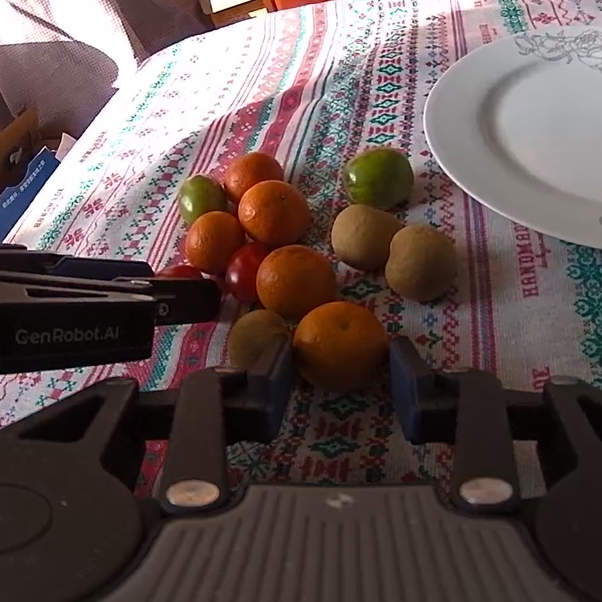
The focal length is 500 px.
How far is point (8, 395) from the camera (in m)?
0.20
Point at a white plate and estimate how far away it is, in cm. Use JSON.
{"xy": [600, 137], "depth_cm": 22.5}
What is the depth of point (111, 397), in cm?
7.9
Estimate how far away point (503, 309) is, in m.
0.18
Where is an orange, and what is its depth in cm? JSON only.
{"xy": [339, 342], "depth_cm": 15.3}
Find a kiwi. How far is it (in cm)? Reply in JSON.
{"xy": [421, 267], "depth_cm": 17.8}
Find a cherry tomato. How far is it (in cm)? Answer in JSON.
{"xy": [243, 267], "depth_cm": 20.9}
